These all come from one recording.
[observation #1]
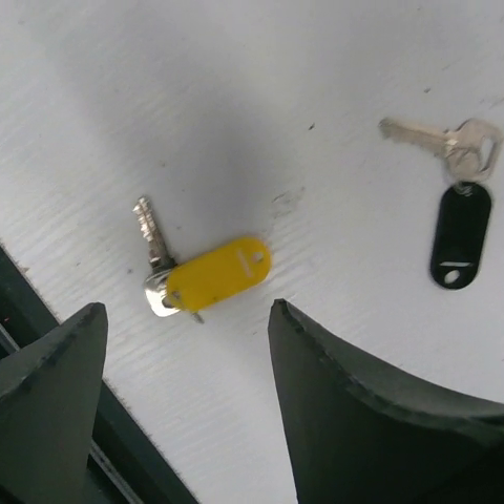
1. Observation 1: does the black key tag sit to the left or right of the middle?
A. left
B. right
B
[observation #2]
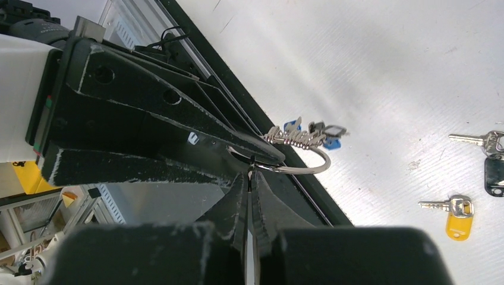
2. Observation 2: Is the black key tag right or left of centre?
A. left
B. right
B
